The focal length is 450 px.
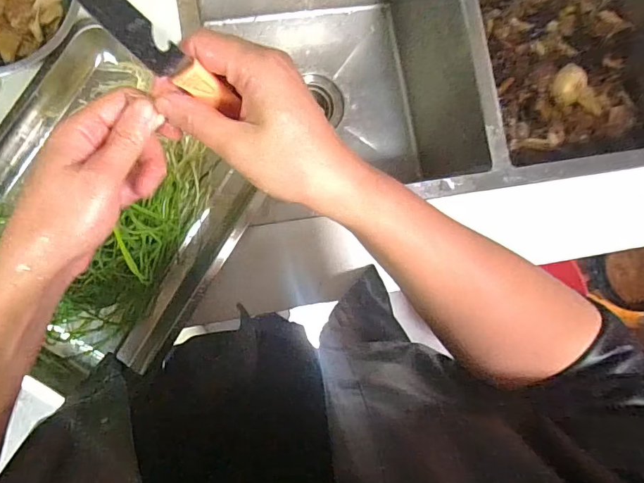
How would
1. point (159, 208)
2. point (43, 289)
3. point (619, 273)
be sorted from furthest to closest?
point (619, 273), point (159, 208), point (43, 289)

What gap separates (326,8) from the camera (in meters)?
0.792

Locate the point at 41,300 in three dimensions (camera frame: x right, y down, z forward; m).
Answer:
(-0.161, 0.034, 0.243)

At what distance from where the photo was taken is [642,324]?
1496 mm

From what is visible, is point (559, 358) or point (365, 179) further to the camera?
point (559, 358)

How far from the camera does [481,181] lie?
656mm

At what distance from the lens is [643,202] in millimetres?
732

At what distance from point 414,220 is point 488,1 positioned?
24.87 inches

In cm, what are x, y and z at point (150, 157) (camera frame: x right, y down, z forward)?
(-11.0, -5.4, 27.5)

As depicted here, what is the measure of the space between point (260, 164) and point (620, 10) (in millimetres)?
790

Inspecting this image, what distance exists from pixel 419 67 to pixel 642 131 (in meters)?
0.353

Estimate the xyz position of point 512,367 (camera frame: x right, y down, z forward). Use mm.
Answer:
(112, 75, 293)

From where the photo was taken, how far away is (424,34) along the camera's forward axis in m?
0.736

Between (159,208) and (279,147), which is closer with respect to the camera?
(279,147)

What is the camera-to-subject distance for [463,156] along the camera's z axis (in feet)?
2.335

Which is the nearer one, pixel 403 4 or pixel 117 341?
pixel 117 341

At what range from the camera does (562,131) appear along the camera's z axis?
0.766 m

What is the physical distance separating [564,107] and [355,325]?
1.717 feet

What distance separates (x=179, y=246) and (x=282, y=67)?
13.92 inches

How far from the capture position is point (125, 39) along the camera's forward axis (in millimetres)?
208

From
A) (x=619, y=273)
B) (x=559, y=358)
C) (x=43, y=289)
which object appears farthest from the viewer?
(x=619, y=273)

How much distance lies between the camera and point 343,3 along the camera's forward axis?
2.604 feet

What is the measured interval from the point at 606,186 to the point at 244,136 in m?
0.711
